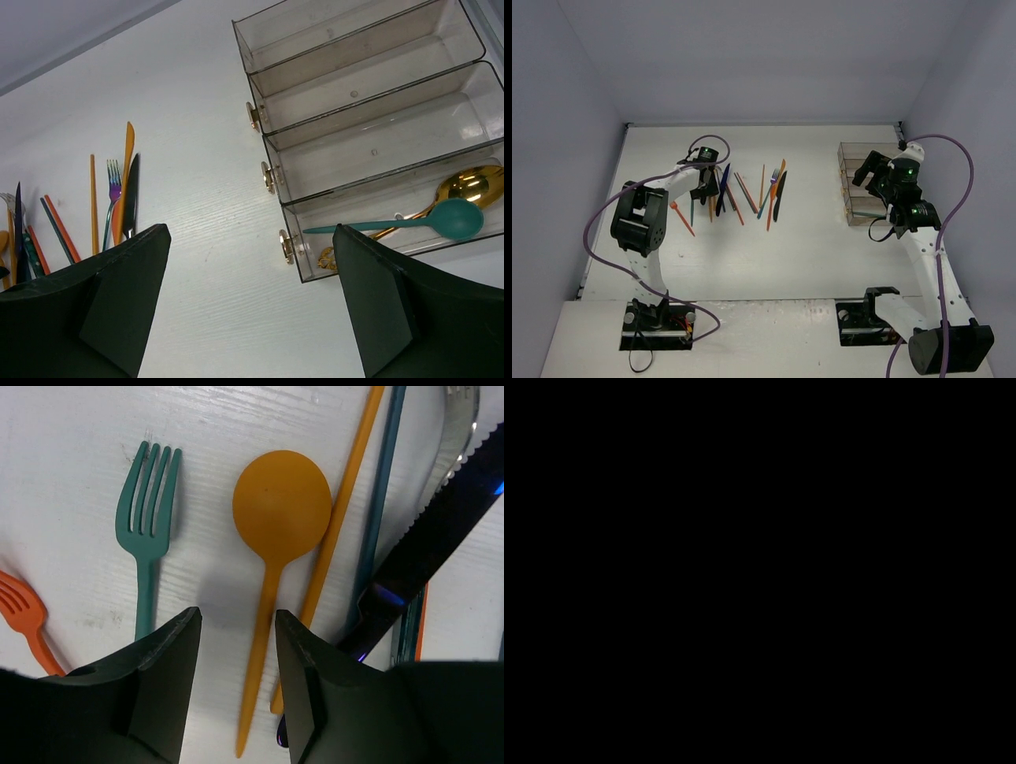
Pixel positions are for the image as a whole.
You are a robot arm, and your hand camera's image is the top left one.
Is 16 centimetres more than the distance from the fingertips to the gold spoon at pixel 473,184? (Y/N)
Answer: N
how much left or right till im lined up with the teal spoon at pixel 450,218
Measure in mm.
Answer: 199 millimetres right, roughly.
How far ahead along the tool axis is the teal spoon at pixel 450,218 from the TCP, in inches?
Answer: Estimated 3.8 inches.
